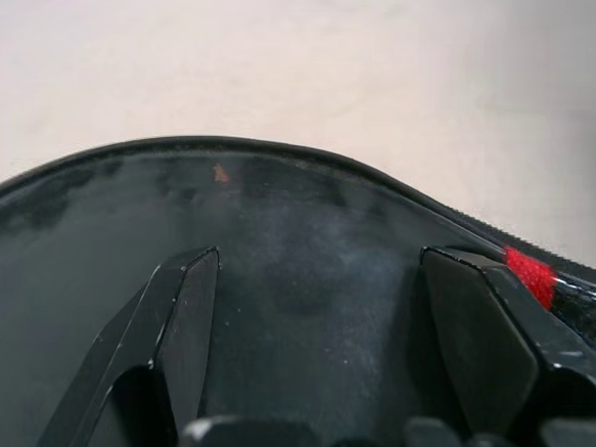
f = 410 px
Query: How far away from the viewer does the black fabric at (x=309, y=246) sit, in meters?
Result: 0.113 meters
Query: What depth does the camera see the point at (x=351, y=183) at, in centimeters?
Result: 12.1 centimeters
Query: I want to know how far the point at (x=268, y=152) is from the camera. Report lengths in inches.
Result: 5.0 inches
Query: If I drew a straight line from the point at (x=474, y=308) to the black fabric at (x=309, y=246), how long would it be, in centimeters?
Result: 4.8 centimeters
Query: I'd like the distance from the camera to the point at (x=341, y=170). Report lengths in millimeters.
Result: 123 millimeters
